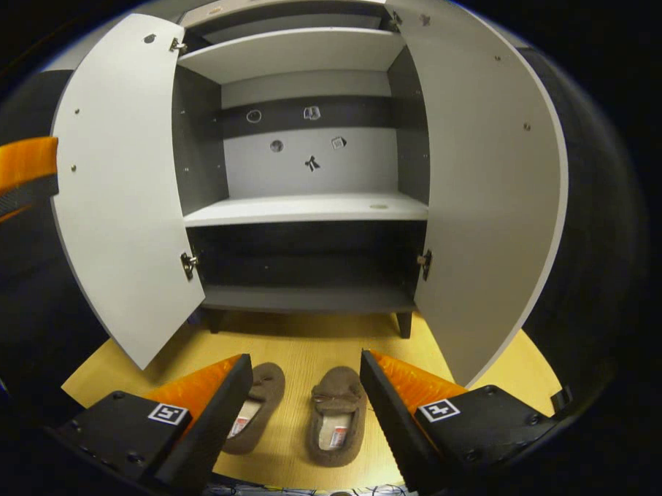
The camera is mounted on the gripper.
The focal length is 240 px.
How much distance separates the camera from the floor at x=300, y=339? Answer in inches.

18.7 inches

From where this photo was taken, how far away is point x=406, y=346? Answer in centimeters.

44.0 centimeters

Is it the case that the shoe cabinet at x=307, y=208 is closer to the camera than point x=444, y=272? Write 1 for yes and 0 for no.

0

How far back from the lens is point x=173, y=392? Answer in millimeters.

73 millimeters

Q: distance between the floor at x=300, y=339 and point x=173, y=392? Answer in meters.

0.429 meters

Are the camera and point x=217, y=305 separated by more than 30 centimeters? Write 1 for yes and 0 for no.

1

